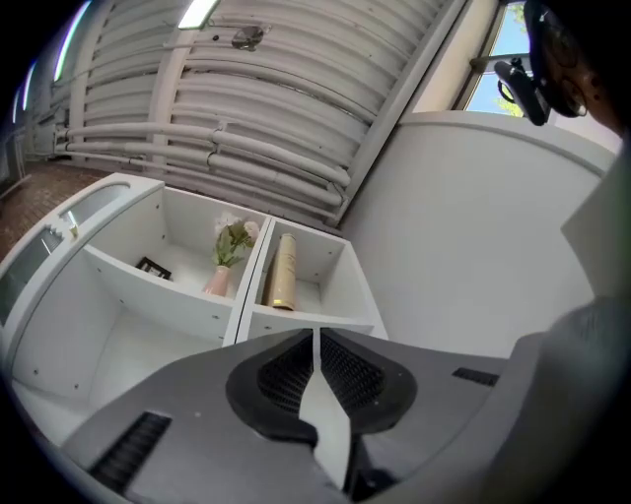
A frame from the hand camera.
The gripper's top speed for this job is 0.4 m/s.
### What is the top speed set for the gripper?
0.4 m/s

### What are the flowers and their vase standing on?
A white shelf

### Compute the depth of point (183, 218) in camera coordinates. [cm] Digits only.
42.2

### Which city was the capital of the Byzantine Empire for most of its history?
Constantinople was its capital for most of its history.

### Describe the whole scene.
A gripper points toward a white shelving unit in a room with a ridged, pale ceiling and exposed pipes. The shelves hold a pink vase with flowers, a tan cylinder and a small dark object. A window shows blue sky at the upper right.

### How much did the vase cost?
The photo can't show that.

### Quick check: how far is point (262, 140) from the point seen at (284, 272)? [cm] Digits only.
135.6

